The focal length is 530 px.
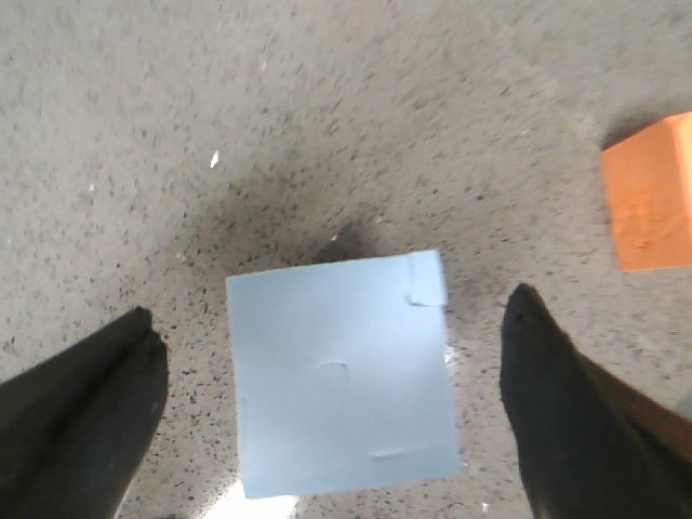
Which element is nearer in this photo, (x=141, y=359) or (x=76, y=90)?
(x=141, y=359)

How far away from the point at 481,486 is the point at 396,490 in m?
0.041

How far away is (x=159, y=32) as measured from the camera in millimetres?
276

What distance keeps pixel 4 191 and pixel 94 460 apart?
0.757ft

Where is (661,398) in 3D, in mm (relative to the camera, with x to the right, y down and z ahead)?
(156, 81, 265)

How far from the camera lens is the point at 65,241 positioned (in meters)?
0.261

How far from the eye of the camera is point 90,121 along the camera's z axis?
26.9cm

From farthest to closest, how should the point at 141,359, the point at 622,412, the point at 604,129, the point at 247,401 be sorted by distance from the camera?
the point at 604,129
the point at 247,401
the point at 141,359
the point at 622,412

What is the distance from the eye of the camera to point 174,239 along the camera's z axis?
0.865 ft

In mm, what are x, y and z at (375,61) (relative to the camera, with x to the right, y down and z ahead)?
(15, -92, 279)

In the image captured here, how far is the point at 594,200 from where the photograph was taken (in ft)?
0.901

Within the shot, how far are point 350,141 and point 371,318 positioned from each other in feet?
0.477

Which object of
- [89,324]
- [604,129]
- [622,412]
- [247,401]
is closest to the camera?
[622,412]

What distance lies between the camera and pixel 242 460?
0.142m

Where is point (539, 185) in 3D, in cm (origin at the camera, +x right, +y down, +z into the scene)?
(9.9, -2.6, 27.5)

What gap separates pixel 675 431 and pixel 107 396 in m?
0.081

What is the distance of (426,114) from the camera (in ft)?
0.909

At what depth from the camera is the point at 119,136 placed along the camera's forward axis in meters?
0.268

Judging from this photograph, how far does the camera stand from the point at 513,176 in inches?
10.82

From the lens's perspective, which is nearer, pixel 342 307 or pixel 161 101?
pixel 342 307

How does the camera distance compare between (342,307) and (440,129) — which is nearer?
(342,307)

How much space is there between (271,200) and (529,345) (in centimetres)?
18.8

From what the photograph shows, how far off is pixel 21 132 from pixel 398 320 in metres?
0.226
